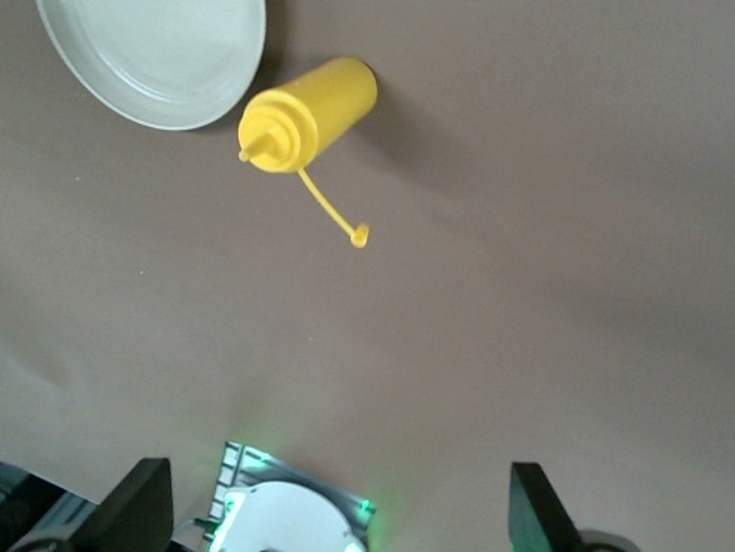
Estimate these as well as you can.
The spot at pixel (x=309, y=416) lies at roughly 63.9 cm from the camera.
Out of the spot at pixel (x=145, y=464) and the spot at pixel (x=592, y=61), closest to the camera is the spot at pixel (x=145, y=464).
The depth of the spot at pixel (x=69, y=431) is 80.1 cm.
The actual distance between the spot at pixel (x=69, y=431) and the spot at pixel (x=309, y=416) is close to 38.6 cm.
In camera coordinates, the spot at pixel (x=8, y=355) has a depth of 75.8 cm.
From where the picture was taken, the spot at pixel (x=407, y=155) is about 45.7 cm away.
